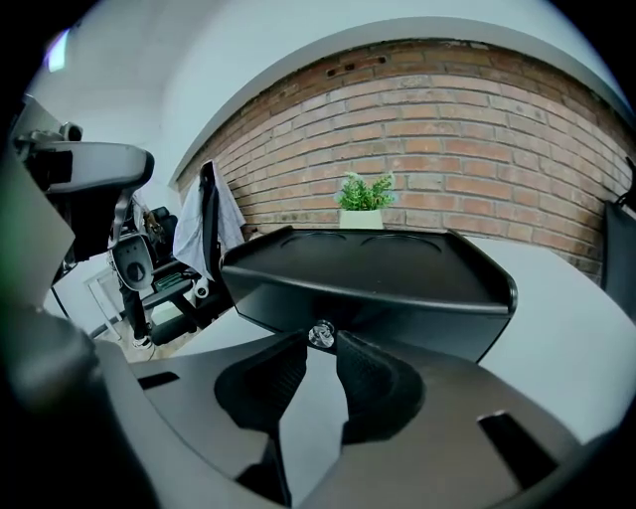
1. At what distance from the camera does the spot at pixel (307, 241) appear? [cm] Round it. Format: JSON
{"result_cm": 17}
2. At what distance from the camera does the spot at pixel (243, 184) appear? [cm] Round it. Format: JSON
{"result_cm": 82}
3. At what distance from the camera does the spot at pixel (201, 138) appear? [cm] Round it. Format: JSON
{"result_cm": 75}
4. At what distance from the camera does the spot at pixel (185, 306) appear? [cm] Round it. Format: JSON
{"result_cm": 51}
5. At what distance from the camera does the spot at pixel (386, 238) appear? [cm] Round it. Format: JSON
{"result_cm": 16}
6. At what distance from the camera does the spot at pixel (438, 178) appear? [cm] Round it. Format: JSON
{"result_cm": 37}
